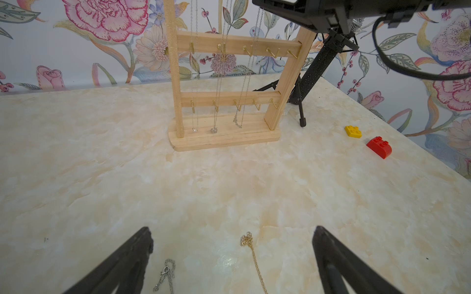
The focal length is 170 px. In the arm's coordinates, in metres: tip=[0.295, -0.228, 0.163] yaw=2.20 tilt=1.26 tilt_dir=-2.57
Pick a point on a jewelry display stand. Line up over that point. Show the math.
Jewelry display stand: at (224, 140)
Where the gripper would land: (213, 280)
Error right in the picture ≈ 0.004 m
Error up in the picture ≈ 0.217 m
Picture right, in the arm's axes = (cos(yaw), sin(yaw)) = (cos(2.20), sin(2.20)) = (-0.589, 0.808)
Picture up, in the arm's axes = (-sin(yaw), cos(yaw)) = (-0.808, -0.589)
Move = error right × picture right + error up × picture up = 0.004 × (-0.589, 0.808) + 0.217 × (-0.808, -0.589) = (-0.178, -0.125) m
Goal = tip + move = (0.295, -0.228) + (-0.178, -0.125) = (0.117, -0.353) m
Distance to move = √((-0.178)² + (-0.125)²) = 0.218 m
Already lined up (within 0.02 m)? 0.218 ≥ 0.02, so no
